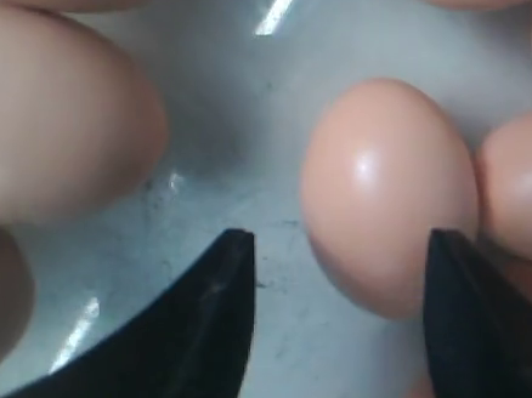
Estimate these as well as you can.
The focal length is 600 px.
Input: How far is the single egg near 388,192 from the end effector fingertips, in inches? Answer in JSON.
Output: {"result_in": 0.7}
